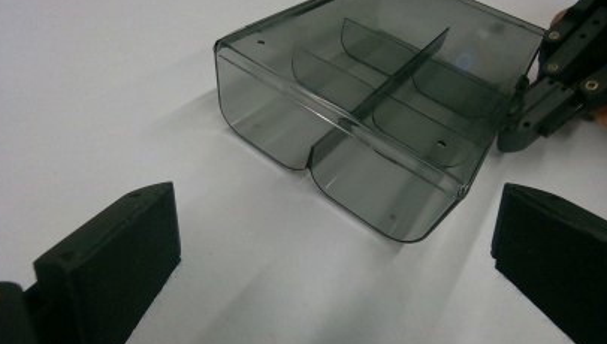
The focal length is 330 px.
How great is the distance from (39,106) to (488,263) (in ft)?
0.803

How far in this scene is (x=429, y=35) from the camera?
0.257 m

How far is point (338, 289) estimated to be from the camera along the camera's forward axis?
135 mm

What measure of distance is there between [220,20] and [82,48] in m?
0.101

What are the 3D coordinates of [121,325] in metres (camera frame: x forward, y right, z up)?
(0.069, -0.039, -0.033)

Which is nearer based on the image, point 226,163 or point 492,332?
point 492,332

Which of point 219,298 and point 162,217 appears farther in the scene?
point 219,298

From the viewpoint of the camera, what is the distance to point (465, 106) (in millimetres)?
225

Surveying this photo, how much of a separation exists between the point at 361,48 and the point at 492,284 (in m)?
0.179

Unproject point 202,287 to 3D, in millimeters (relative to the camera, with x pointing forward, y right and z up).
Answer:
(128, -40, -46)

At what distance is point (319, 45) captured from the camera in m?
0.221

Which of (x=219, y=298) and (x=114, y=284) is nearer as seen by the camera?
(x=114, y=284)

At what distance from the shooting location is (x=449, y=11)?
9.38 inches

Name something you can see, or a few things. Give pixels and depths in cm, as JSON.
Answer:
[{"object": "box", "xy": [379, 105], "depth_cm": 18.8}]

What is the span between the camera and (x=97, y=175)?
0.503ft

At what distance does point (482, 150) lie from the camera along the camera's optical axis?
13.6cm

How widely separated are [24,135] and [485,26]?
0.290 metres

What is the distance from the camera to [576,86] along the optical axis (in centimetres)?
17.8
